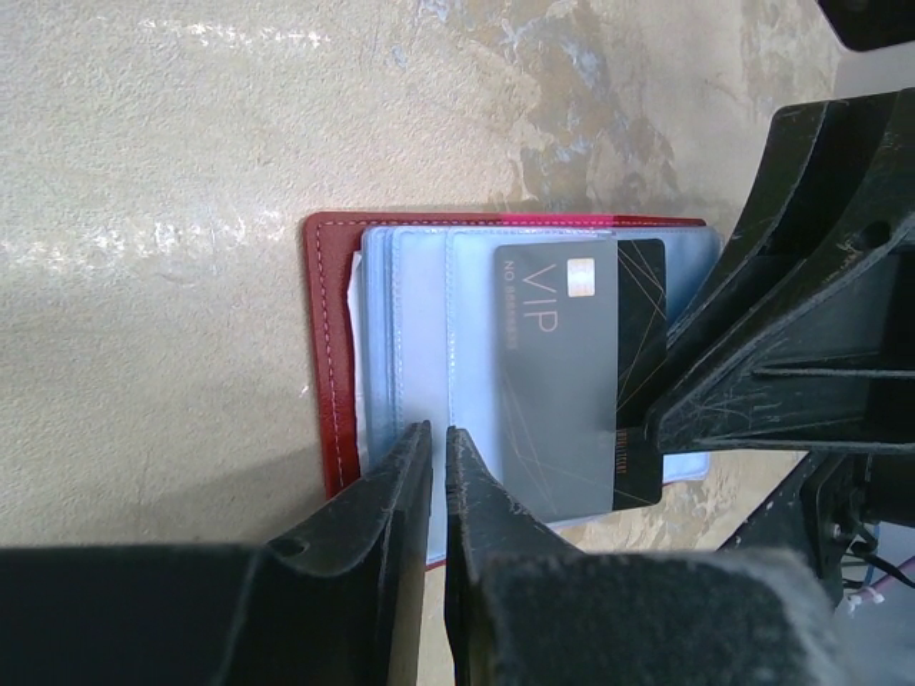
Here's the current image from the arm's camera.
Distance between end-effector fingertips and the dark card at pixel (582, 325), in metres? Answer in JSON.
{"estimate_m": 0.054}
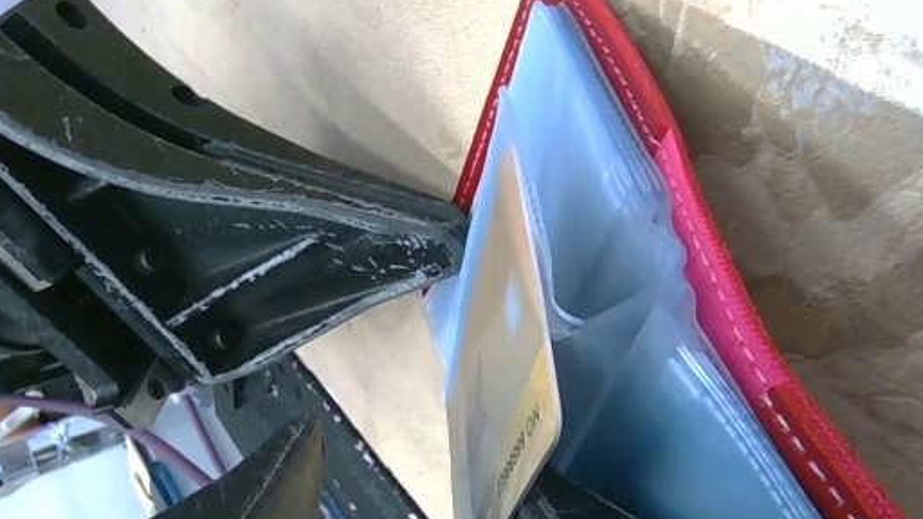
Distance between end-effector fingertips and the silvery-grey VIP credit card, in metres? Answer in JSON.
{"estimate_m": 0.041}
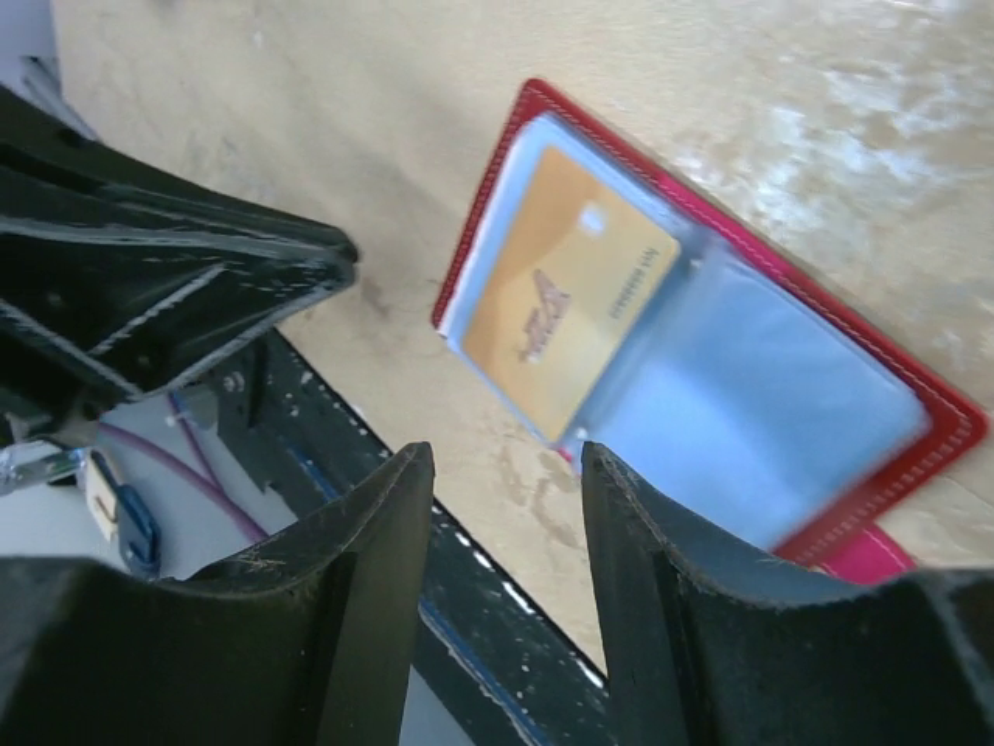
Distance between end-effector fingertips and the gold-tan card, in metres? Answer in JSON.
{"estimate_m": 0.069}
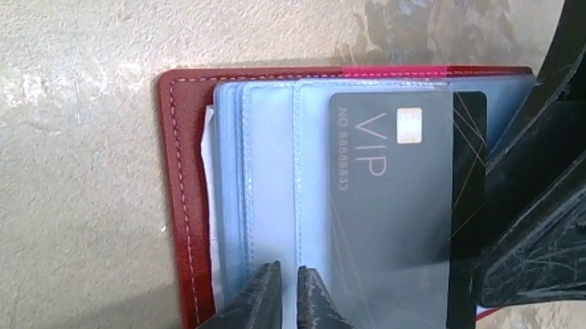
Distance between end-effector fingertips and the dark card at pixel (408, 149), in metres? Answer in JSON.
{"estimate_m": 0.054}
